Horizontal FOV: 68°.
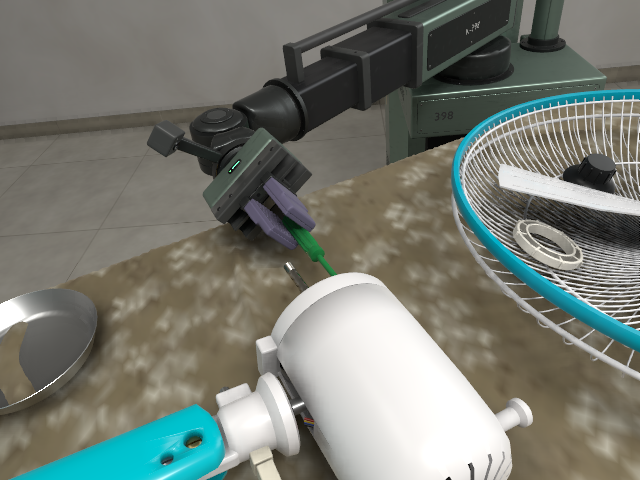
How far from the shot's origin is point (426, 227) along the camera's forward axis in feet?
1.70

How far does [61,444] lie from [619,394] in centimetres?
41.6

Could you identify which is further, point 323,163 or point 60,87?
point 60,87

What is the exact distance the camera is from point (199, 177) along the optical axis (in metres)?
2.16

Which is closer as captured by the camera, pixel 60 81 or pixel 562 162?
pixel 562 162

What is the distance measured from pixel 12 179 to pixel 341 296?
2.56 metres

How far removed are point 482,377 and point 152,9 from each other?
245.6 centimetres

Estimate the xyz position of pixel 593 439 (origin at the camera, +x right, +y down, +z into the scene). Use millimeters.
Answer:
(185, 135, 324)

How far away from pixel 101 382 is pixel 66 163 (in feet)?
7.70

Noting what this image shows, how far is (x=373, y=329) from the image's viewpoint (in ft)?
0.95

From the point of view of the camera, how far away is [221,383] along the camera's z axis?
39.0 cm

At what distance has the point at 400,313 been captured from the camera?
1.018 ft

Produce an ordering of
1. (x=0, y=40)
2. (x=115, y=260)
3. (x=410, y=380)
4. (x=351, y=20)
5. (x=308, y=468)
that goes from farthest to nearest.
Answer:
(x=0, y=40)
(x=115, y=260)
(x=351, y=20)
(x=308, y=468)
(x=410, y=380)

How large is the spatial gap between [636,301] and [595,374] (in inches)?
3.29

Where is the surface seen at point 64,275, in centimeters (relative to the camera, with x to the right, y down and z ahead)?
(-92.0, 12.8, 172.1)

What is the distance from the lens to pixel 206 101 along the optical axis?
2579mm

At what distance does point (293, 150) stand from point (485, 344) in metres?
1.96

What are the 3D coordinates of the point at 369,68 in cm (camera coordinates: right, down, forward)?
(6.8, -23.5, 65.6)

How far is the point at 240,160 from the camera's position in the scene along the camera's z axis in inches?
18.98

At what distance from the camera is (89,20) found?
2331 millimetres

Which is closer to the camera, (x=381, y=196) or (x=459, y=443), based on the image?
(x=459, y=443)

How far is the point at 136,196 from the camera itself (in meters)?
2.09

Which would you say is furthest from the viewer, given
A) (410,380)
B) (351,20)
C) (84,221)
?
(84,221)
